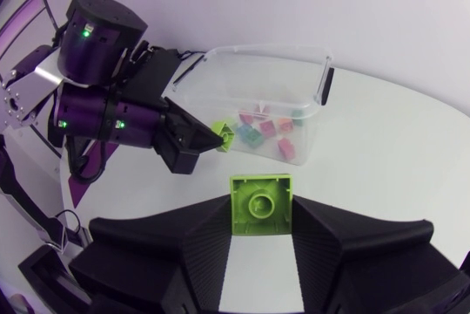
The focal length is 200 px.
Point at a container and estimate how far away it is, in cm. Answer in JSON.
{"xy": [253, 86], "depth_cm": 46.3}
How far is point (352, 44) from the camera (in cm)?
49.4
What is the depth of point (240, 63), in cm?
42.6
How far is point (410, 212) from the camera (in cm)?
27.6
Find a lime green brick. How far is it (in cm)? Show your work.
Pixel: (261, 192)
Endpoints: (260, 175), (262, 235)
Apparent span = √((262 − 260)² + (235 − 175)²) = 60 px
Actual span ≈ 3.2 cm
Distance = focal length × actual span ÷ apparent span = 200 × 3.2 ÷ 60 = 10.7 cm
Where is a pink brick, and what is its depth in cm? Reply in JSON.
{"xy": [267, 126], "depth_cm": 30.8}
